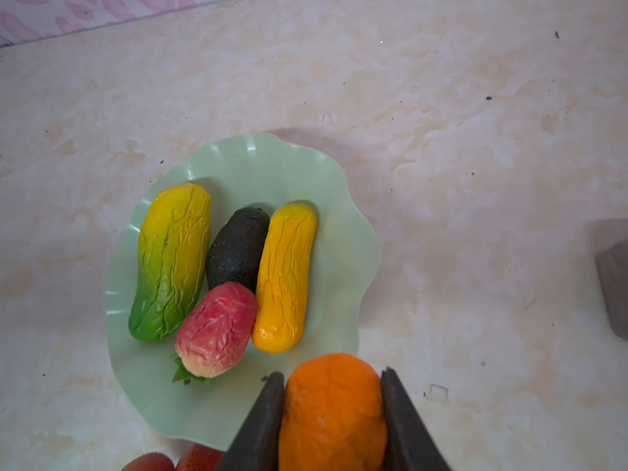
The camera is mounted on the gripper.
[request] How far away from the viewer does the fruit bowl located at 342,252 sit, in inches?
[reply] 8.6 inches.
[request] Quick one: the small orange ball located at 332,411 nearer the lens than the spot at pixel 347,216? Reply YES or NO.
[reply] YES.
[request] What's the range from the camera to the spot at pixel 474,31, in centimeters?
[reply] 28.3 centimeters.
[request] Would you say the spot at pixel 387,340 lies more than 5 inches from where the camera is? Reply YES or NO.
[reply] YES.
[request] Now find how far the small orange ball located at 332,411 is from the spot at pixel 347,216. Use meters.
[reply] 0.140 meters.
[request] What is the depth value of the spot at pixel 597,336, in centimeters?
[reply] 18.6 centimeters.
